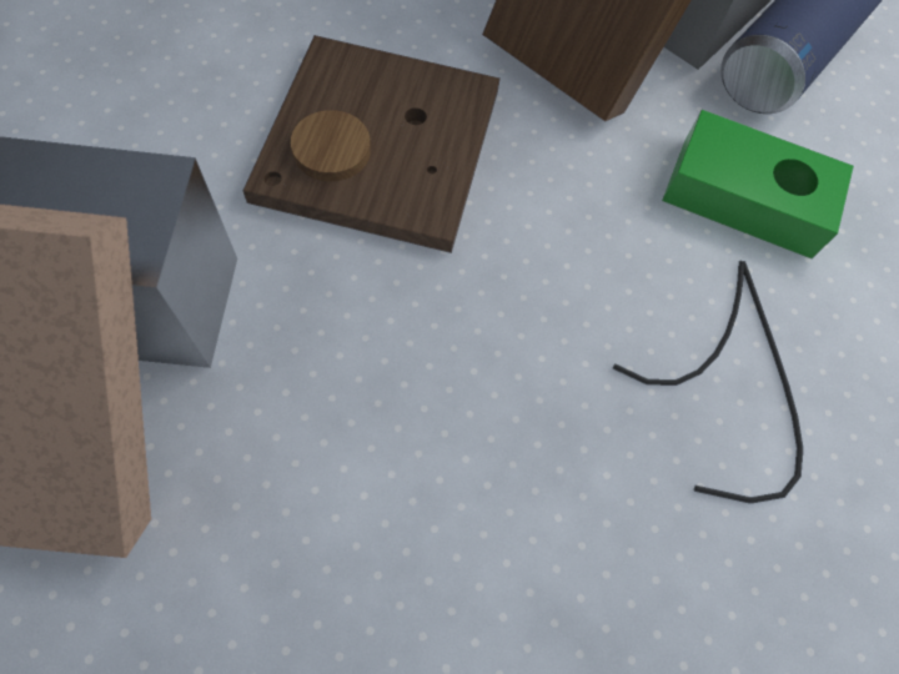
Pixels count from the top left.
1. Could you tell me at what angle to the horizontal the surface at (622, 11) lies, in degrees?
64°
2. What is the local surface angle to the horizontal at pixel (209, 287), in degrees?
90°
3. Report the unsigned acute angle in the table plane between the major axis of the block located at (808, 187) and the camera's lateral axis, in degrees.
24°
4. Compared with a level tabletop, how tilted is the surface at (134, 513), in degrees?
90°
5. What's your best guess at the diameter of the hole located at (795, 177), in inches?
1 inch
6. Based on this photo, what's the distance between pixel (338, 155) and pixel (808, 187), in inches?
11 inches
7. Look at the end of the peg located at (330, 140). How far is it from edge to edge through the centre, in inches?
2 inches
